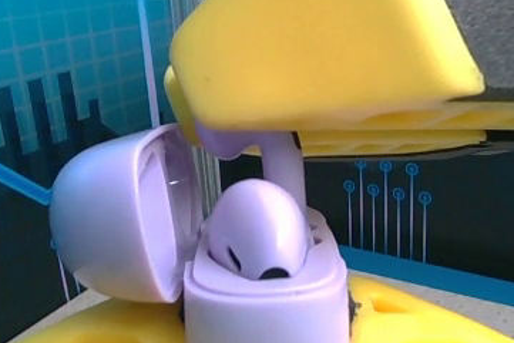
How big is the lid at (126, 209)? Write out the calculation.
True size ≈ 2.0 cm
Edges: (126, 137), (126, 299)
Size in pixels = 299 - 137 = 162 px
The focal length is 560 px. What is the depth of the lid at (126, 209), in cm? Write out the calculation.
Distance = focal length · true size / size in pixels = 560 · 2.0 / 162 = 6.9 cm
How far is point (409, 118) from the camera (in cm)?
7.7
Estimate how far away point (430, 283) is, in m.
0.714
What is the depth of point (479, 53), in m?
0.065
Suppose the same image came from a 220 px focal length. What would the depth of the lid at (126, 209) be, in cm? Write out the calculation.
Distance = focal length · true size / size in pixels = 220 · 2.0 / 162 = 2.7 cm
